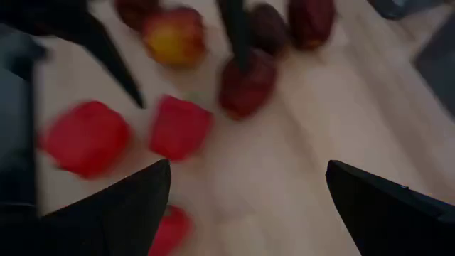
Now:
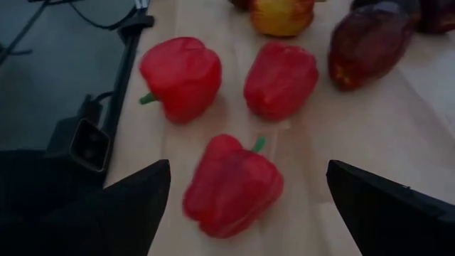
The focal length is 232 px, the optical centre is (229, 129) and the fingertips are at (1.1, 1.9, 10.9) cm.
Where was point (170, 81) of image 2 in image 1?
[80, 157]
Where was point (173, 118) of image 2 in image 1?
[91, 175]
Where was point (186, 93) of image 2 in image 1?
[97, 160]
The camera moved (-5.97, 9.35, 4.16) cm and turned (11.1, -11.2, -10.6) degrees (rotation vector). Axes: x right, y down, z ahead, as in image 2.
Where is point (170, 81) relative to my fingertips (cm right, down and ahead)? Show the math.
Same point in image 1: (80, 157)
Lens distortion: small
Without the rotation = (80, 157) rotated by (-11.1, 11.2, 10.6) degrees = (128, 176)
Parallax in y = 176 - 81 = 95 px
Pixels from centre = 176 - 129 = 47 px
Depth = (focal length × move down - pixels from centre × move ahead) / parallax = (232 × 9.35 - 47 × 4.16) / 95 = (2169.2 - 195.52) / 95 = 1973.68 / 95 = 20.8 cm
Right of the camera = (x - centre x) × depth / focal length = (170 - 229) × 20.8 / 232 = -5.3 cm
Down from the camera = (y - centre y) × depth / focal length = (81 - 129) × 20.8 / 232 = -4.3 cm
Offset = (right, down, depth) - fingertips = (-5.3, -4.3, 20.8) - (1.1, 1.9, 10.9) = (-6.4, -6.2, 9.9) cm
Between the fingers? no
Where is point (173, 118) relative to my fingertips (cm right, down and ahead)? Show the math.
Same point in image 1: (91, 175)
Lens distortion: small
Without the rotation = (91, 175) rotated by (-11.1, 11.2, 10.6) degrees = (132, 196)
Parallax in y = 196 - 118 = 78 px
Pixels from centre = 196 - 129 = 67 px
Depth = (focal length × move down - pixels from centre × move ahead) / parallax = (232 × 9.35 - 67 × 4.16) / 78 = (2169.2 - 278.72) / 78 = 1890.48 / 78 = 24.2 cm
Right of the camera = (x - centre x) × depth / focal length = (173 - 229) × 24.2 / 232 = -5.8 cm
Down from the camera = (y - centre y) × depth / focal length = (118 - 129) × 24.2 / 232 = -1.1 cm
Offset = (right, down, depth) - fingertips = (-5.8, -1.1, 24.2) - (1.1, 1.9, 10.9) = (-6.9, -3.0, 13.3) cm
Between the fingers? no
